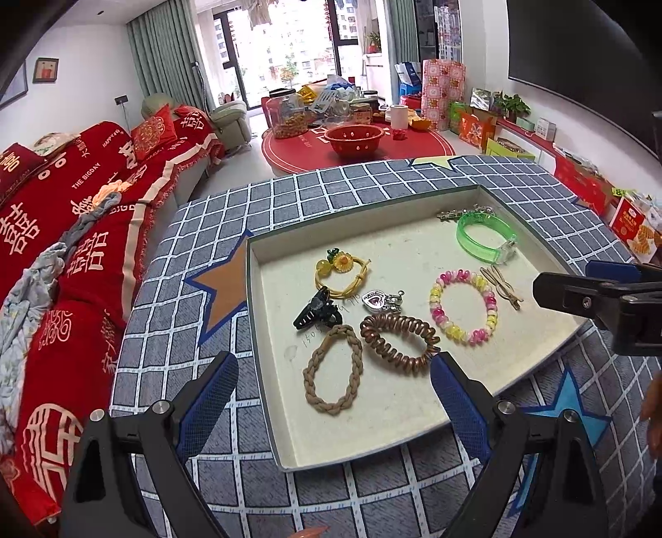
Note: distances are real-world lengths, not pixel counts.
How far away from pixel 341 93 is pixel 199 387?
4.241 feet

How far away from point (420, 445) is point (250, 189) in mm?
413

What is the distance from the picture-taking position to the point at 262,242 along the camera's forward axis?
0.25 metres

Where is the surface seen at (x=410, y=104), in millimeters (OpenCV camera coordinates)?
(775, -1815, 2054)

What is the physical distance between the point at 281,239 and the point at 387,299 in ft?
0.40

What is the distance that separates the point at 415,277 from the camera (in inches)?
8.88

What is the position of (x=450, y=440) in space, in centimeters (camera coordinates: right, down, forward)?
(7.8, 10.6, 13.6)

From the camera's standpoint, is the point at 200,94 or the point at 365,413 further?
the point at 200,94

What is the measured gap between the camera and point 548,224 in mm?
261

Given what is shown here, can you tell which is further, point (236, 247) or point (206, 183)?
point (206, 183)

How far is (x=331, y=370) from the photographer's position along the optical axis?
18.0 cm

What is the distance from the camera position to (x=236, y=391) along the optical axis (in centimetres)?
17.8

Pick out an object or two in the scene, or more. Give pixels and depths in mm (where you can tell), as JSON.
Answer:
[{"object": "shallow cream tray", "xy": [269, 372], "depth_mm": 171}, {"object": "pink-yellow bead bracelet", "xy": [463, 306]}, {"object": "tan braided band", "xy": [333, 374]}, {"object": "red round table", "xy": [298, 150], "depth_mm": 803}, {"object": "yellow flower band", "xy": [341, 267]}, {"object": "red sofa", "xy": [59, 229]}]

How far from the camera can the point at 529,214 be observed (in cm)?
27.8

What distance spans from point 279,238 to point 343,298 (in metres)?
0.09

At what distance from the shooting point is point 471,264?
0.23 m

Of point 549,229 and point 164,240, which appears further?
point 164,240

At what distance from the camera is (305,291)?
232 millimetres
